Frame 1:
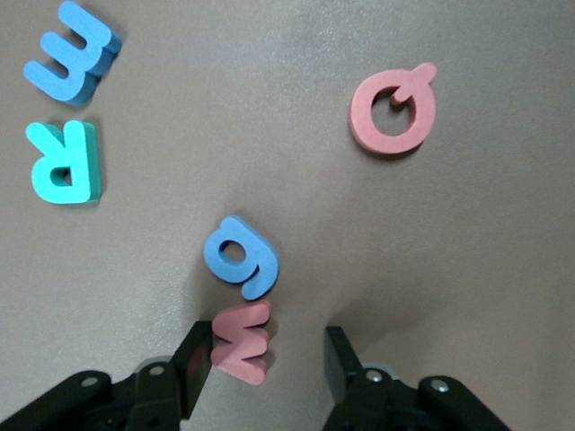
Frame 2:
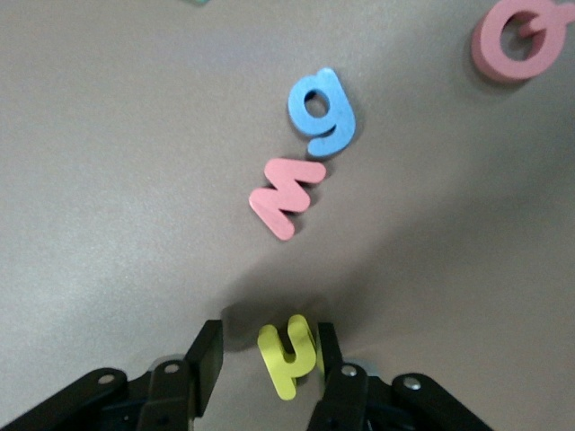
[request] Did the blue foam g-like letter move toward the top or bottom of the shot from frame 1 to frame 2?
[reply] top
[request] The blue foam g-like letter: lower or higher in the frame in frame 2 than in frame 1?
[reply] higher
